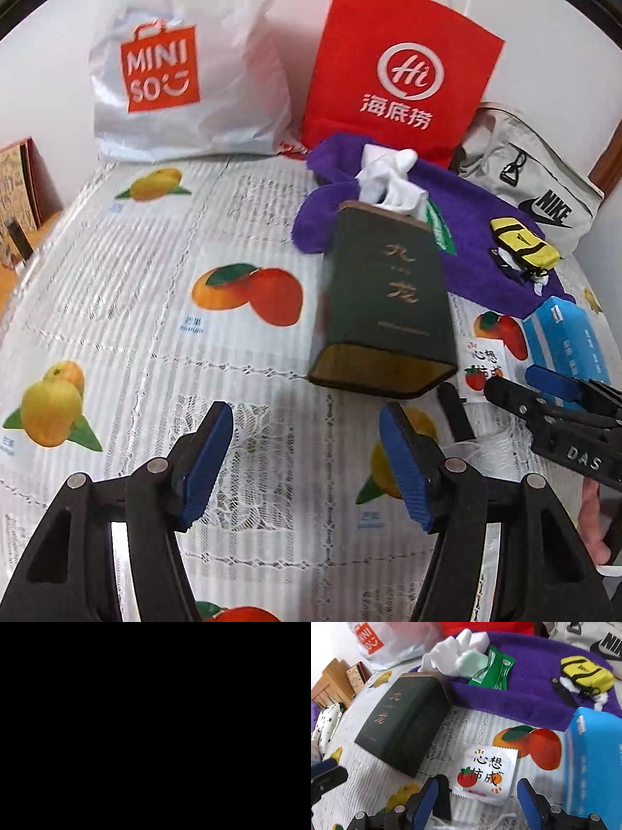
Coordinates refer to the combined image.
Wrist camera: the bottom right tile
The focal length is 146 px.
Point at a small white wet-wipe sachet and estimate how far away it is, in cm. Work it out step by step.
Position in the image: (486, 775)
Endpoints: (455, 765), (512, 779)
Apparent size = sqrt((512 - 455)^2 + (779 - 765)^2) = 59 px
True size ≈ 6.5 cm
Depth = focal length * true size / apparent size = 146 * 6.5 / 59 = 16.1 cm
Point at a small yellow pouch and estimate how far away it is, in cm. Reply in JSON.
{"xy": [587, 676], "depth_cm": 15.4}
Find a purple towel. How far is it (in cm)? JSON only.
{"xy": [527, 685], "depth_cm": 20.1}
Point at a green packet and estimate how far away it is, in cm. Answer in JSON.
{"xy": [493, 671], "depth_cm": 20.2}
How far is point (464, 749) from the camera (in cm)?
17.2
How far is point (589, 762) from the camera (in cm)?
8.7
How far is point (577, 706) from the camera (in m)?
0.164
